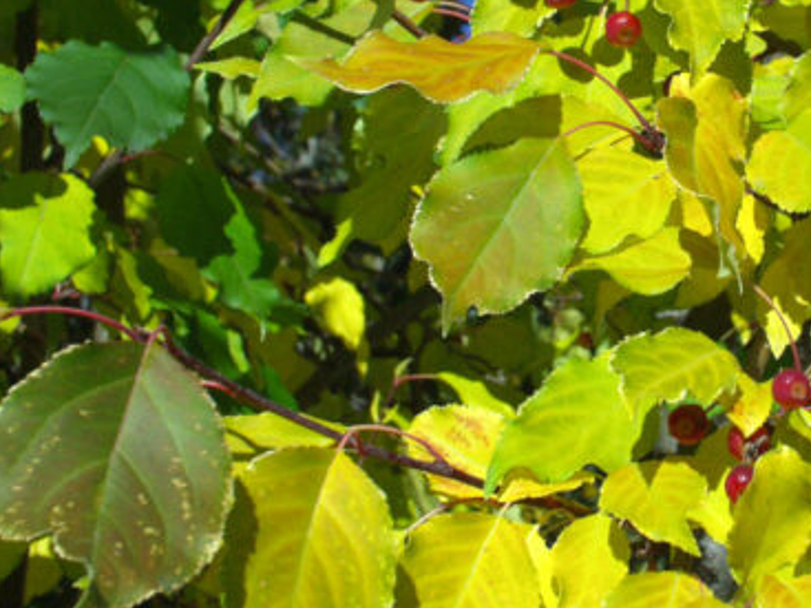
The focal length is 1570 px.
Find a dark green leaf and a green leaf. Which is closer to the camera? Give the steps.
Dark green leaf: at (109, 96), depth ≈ 65.4 cm
Green leaf: at (500, 226), depth ≈ 42.5 cm
Depths: 42.5 < 65.4
Closer to the camera: green leaf
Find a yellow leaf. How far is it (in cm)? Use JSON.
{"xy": [432, 65], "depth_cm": 42.4}
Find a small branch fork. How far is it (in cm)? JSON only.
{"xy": [259, 399], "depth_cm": 42.2}
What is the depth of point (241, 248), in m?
0.722
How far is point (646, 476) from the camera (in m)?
0.452
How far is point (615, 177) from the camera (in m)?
0.458
